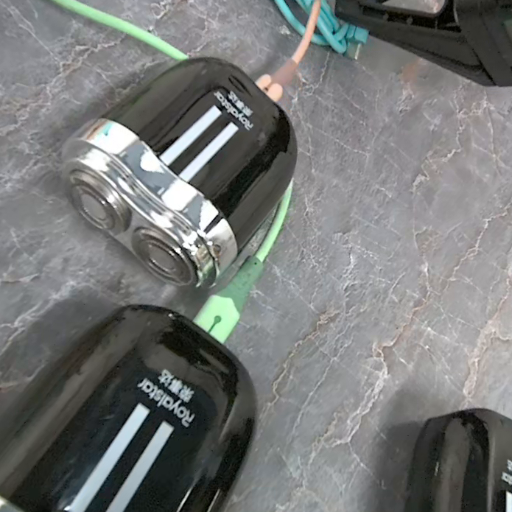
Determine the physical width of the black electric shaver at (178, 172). 6.3 centimeters
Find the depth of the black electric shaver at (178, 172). 13.2 centimeters
